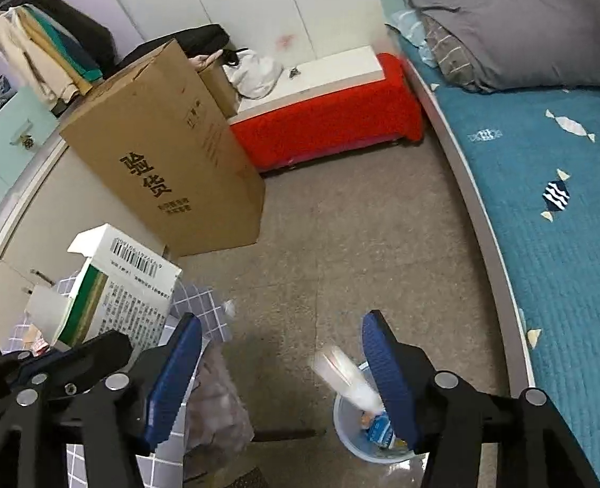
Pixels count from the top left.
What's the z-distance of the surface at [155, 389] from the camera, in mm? 71
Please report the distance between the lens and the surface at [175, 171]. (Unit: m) 1.063
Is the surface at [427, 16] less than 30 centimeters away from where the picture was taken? No.
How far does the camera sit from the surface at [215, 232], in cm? 132.1
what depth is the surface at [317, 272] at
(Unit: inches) 46.6
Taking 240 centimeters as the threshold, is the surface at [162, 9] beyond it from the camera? No.
